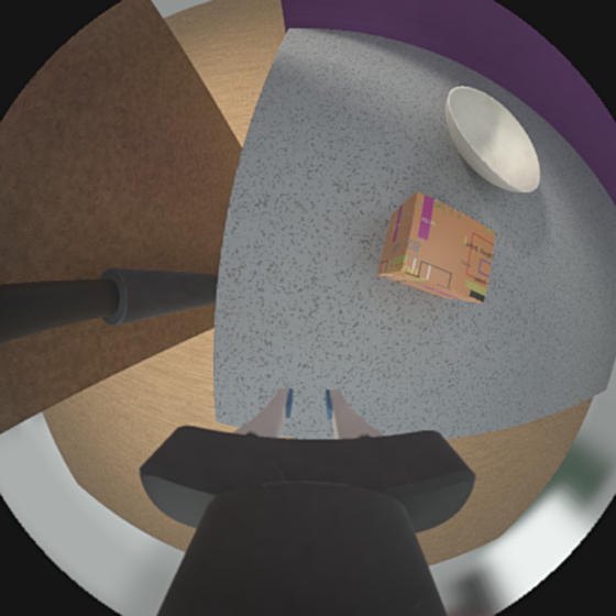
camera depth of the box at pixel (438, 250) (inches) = 6.6
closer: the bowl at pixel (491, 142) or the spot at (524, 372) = bowl at pixel (491, 142)
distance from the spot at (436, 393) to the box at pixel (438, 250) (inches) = 8.0
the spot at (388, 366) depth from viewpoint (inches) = 10.2
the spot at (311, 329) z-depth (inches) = 10.1
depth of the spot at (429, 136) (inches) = 8.7
